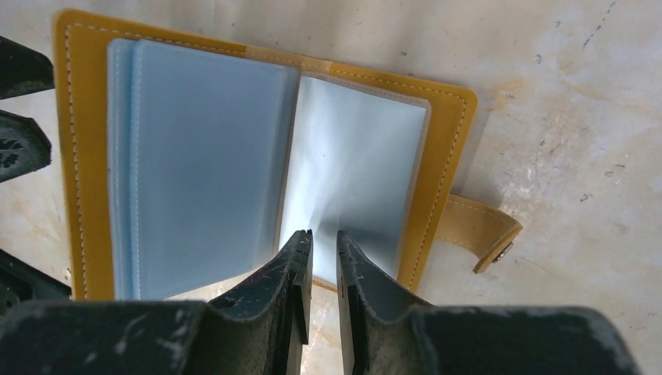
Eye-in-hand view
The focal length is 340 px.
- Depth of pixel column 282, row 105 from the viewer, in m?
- The camera is 0.137 meters from pixel column 282, row 105.
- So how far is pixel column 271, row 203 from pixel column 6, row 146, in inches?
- Somewhere around 3.5 inches.
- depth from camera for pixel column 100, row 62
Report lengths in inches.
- Close to 3.7 inches.
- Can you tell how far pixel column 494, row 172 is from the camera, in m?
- Depth: 0.135 meters.
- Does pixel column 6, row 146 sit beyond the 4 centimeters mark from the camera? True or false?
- True.
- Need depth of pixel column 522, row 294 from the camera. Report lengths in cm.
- 14.5 centimeters from the camera.
